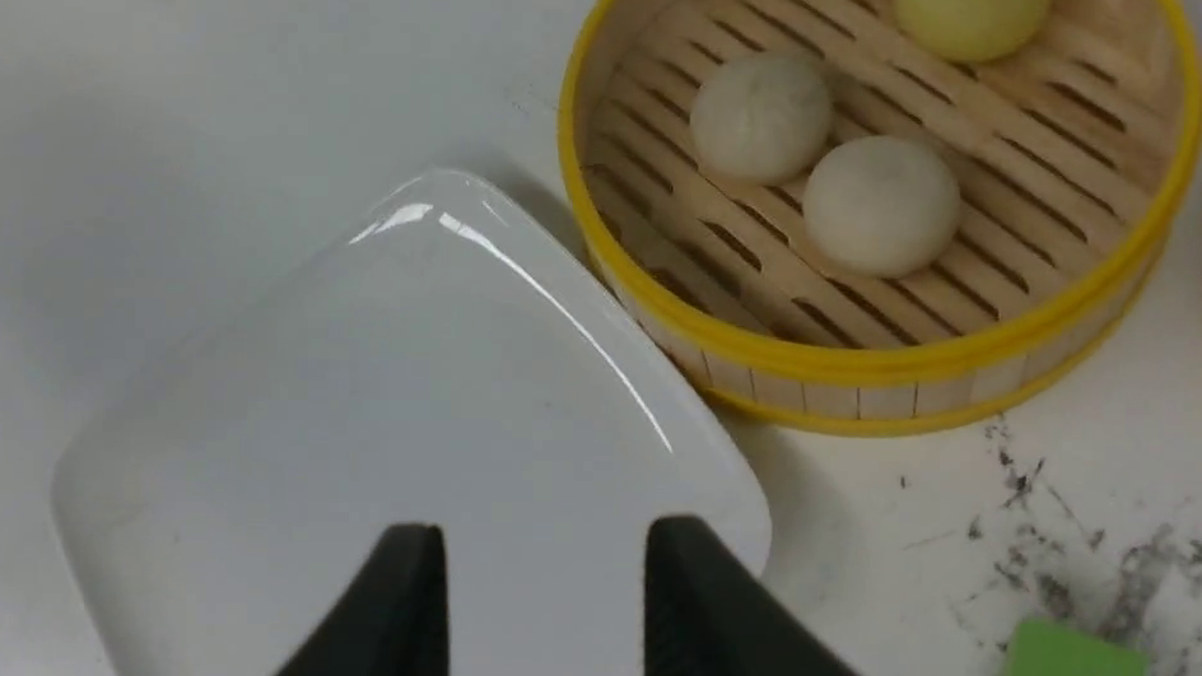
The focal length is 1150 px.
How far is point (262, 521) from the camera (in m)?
0.476
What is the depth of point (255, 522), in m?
0.477
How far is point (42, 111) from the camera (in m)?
0.636
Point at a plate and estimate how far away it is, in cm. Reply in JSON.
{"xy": [439, 387], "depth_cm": 48.0}
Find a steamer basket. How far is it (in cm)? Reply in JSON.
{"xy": [835, 353], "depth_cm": 37.6}
